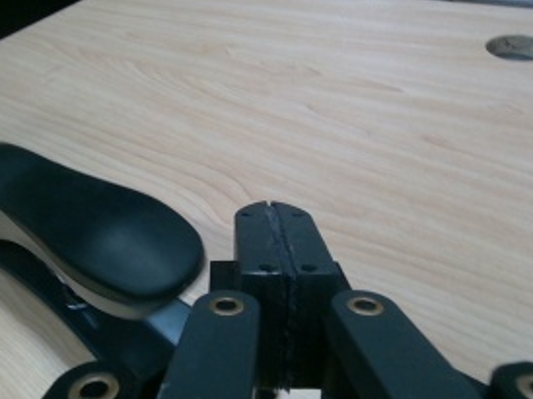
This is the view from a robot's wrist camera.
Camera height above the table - 7.3in
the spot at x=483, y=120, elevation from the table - 0.0in
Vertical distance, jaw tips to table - 3.9in
